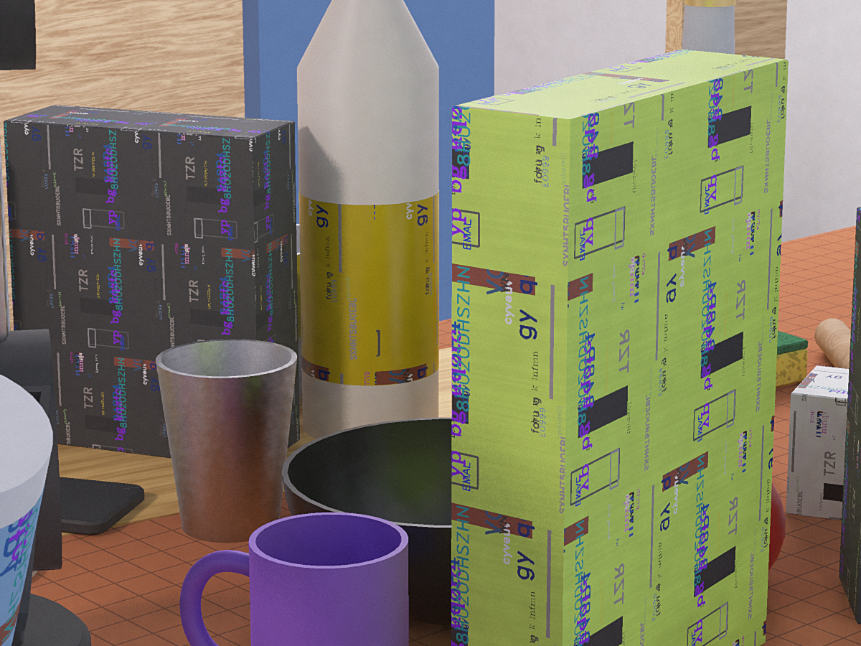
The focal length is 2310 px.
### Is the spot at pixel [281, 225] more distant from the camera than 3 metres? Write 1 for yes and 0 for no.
0

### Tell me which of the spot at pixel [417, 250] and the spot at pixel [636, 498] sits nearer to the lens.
The spot at pixel [636, 498]

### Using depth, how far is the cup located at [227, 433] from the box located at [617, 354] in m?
0.34 metres

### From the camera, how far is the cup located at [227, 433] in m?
1.27 metres

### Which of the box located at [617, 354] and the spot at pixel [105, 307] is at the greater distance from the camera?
The spot at pixel [105, 307]

